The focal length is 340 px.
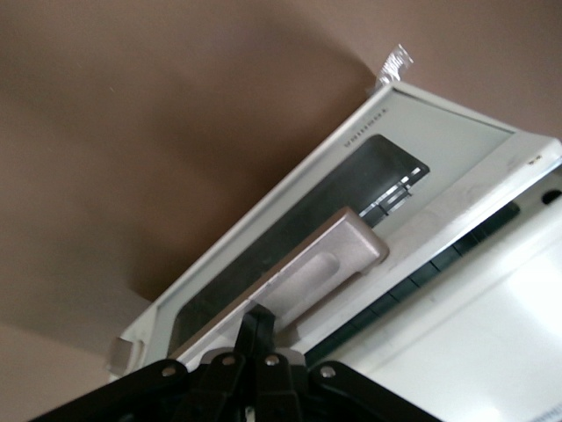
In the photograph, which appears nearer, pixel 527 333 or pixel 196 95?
pixel 527 333

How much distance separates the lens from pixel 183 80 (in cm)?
26.2

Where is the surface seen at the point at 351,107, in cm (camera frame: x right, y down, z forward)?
(6.0, -9.4, 30.5)

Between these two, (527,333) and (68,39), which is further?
(68,39)

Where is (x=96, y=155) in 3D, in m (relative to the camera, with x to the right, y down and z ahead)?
(-0.156, -0.046, 0.277)

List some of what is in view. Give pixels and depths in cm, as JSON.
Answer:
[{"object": "toaster oven", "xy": [474, 291], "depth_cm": 14.1}, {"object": "oven door", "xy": [290, 221], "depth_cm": 26.0}]

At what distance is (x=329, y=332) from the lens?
155mm

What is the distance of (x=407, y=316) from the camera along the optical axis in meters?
0.147

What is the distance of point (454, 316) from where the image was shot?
0.146m

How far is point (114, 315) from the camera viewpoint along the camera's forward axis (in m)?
0.371

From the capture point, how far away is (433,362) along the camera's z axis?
6.30 inches

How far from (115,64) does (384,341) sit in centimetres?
25.5

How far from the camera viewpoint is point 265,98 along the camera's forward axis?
28.4 cm

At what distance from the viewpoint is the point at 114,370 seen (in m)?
0.285

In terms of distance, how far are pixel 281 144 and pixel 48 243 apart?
233 millimetres

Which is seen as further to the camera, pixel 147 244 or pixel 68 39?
pixel 147 244

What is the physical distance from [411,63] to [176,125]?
0.689 ft

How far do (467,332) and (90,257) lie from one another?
1.059 ft
